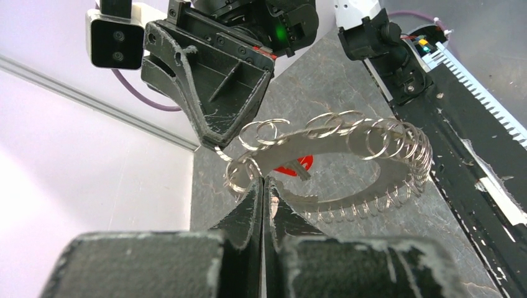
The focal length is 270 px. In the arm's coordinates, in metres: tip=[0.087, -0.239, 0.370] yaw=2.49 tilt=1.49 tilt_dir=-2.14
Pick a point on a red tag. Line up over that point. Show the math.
Red tag: at (284, 169)
Spot straight below the gripper: (456, 262)
Error right in the picture: about -0.003 m
Error up in the picture: about 0.018 m
Picture right, in the arm's axes = (cos(yaw), sin(yaw)) = (cos(2.49), sin(2.49)) = (-0.795, 0.606)
Picture up, in the arm's axes = (-sin(yaw), cos(yaw)) = (-0.606, -0.795)
Move = error right * picture right + error up * picture up = -0.003 * (-0.795, 0.606) + 0.018 * (-0.606, -0.795) = (-0.009, -0.016) m
Goal = tip + move = (0.087, -0.239) + (-0.009, -0.016) = (0.078, -0.255) m
Distance to move = sqrt((-0.009)^2 + (-0.016)^2) = 0.018 m
Lined up already (within 0.02 m)? 0.018 < 0.02, so yes
